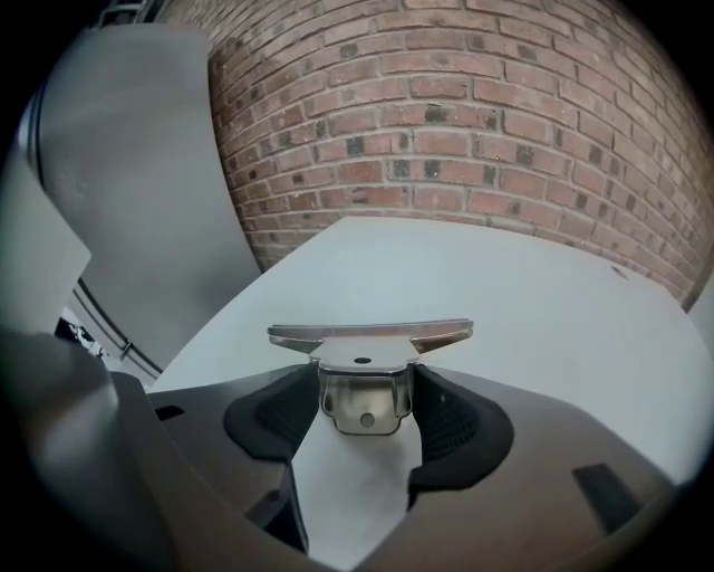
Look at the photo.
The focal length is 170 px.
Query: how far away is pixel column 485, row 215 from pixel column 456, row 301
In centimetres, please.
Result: 28.3 cm
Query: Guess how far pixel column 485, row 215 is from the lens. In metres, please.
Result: 0.308 m
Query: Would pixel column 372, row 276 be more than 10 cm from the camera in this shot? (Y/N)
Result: Y
